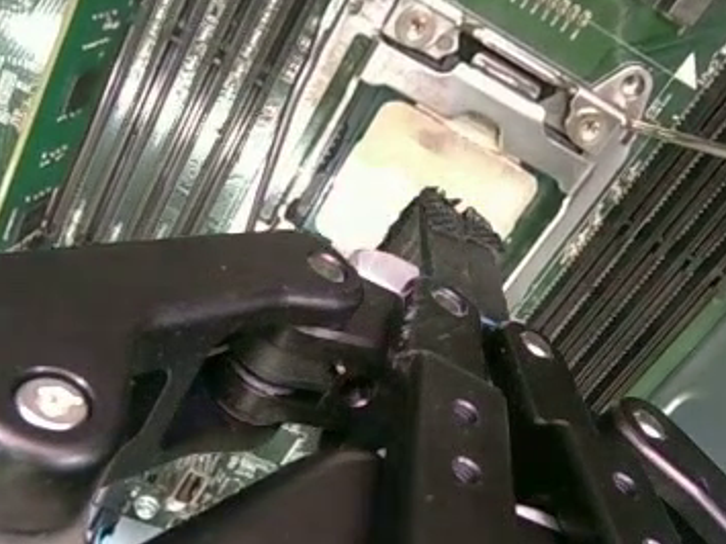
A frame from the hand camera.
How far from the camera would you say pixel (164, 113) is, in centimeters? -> 19
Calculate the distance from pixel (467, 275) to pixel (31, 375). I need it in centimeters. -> 9
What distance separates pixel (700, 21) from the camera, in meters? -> 0.18
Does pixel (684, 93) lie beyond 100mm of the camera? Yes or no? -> Yes.
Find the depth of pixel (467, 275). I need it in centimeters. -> 14
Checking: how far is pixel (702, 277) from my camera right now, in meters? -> 0.21
